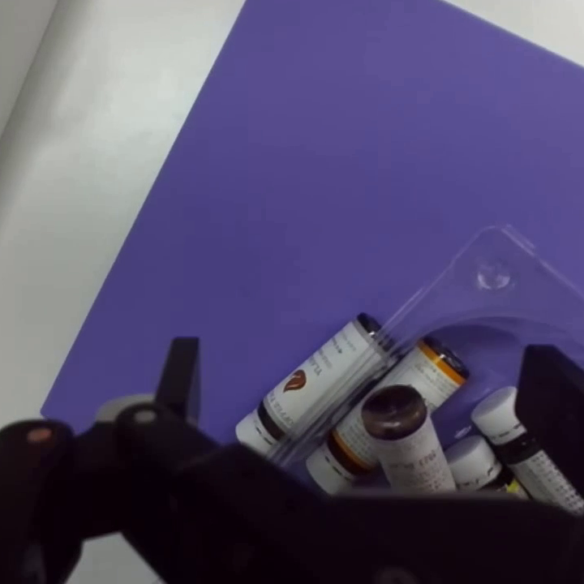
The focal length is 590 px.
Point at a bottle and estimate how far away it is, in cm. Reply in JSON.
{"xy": [394, 412], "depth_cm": 22.0}
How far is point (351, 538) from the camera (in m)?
0.075
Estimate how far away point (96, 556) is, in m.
0.309
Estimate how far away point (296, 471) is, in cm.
27.2
